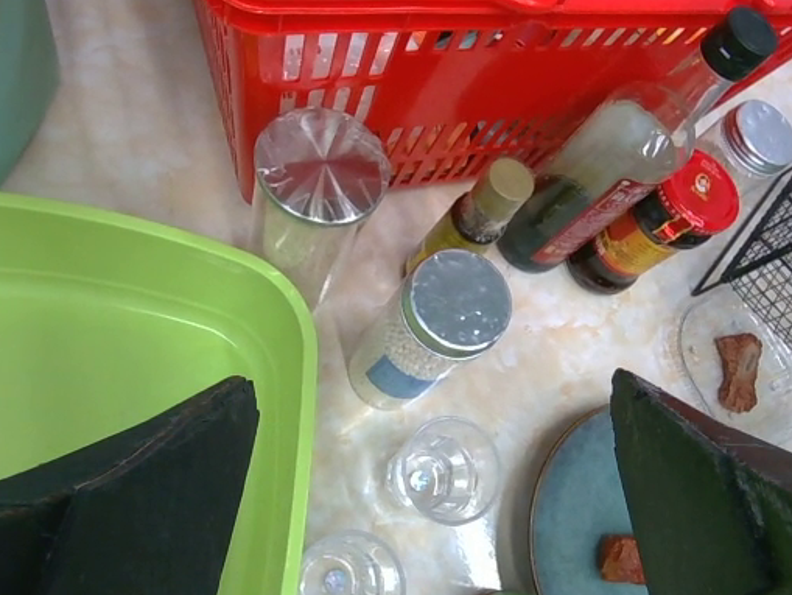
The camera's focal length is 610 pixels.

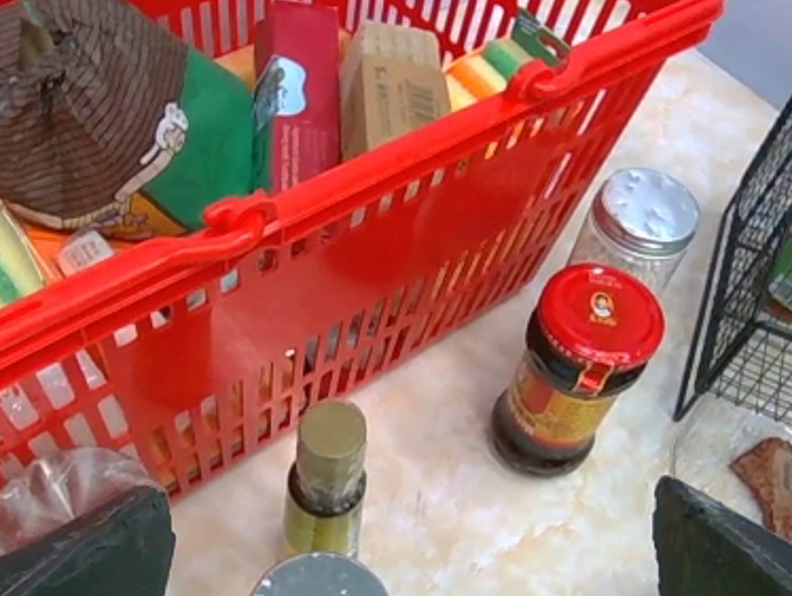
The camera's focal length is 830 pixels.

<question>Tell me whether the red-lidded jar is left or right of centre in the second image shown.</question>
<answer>Right.</answer>
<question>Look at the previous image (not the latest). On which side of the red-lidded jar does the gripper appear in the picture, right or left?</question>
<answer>Left.</answer>
